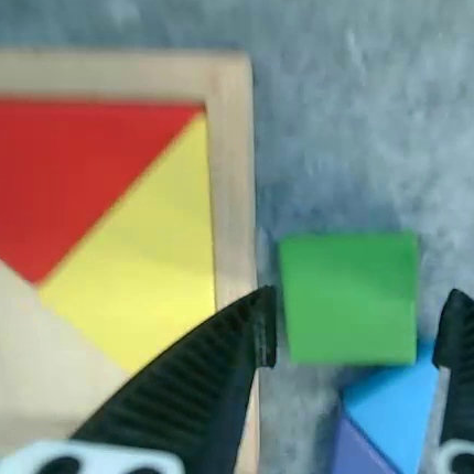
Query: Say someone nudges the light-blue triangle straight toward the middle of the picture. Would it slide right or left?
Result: left
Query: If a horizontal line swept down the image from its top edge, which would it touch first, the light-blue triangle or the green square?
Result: the green square
